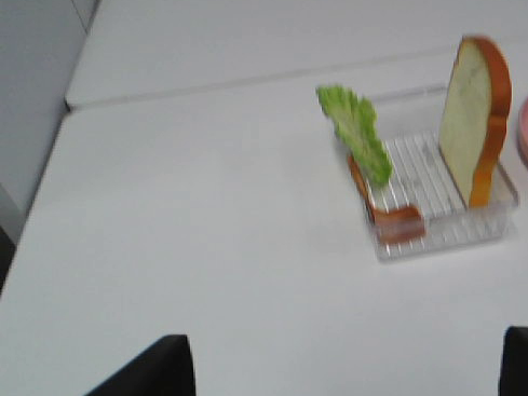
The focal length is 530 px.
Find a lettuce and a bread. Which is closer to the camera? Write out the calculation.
Lettuce: at (353, 115), depth ≈ 56.9 cm
Bread: at (478, 95), depth ≈ 46.7 cm
Comparison: 46.7 < 56.9
Answer: bread
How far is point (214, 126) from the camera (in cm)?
65.1
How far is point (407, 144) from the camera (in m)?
0.601
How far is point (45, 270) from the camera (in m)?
0.510
